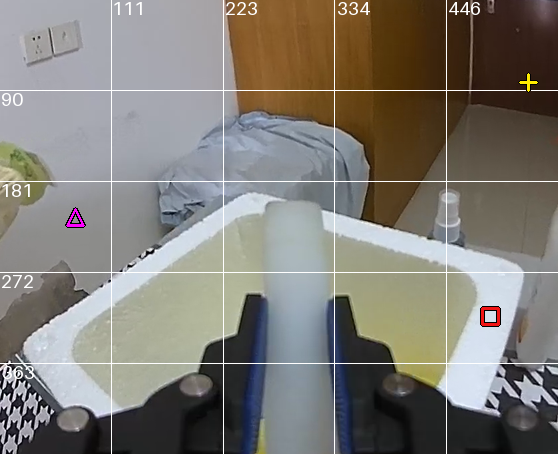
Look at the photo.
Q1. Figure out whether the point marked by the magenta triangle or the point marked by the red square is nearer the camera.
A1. the point marked by the red square

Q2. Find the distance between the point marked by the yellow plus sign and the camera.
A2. 2.97 meters

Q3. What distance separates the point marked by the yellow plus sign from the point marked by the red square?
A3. 3.76 meters

